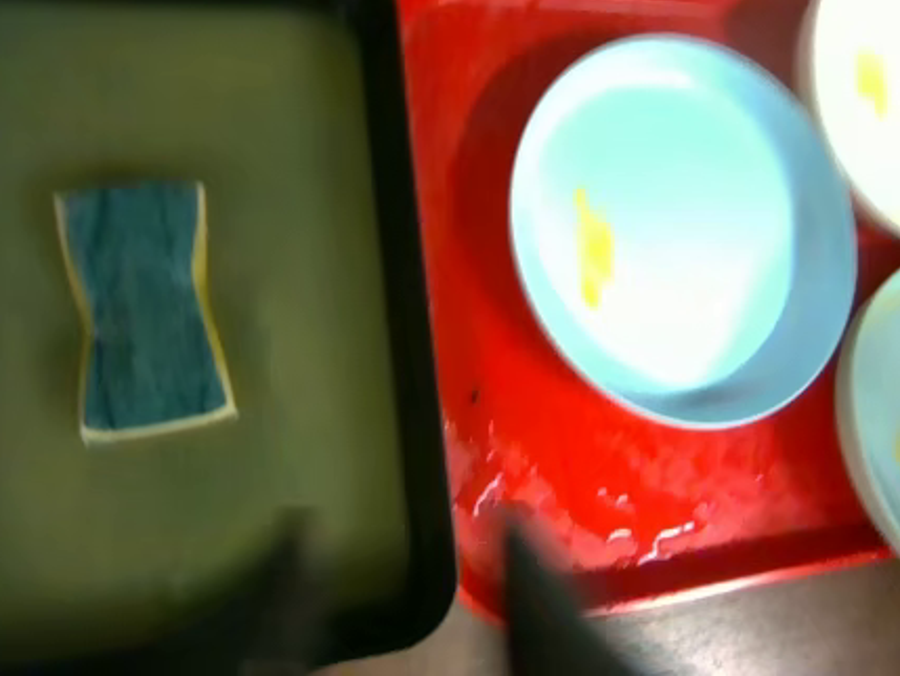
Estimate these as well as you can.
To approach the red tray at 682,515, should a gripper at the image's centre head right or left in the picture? right
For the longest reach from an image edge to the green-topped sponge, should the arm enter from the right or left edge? right
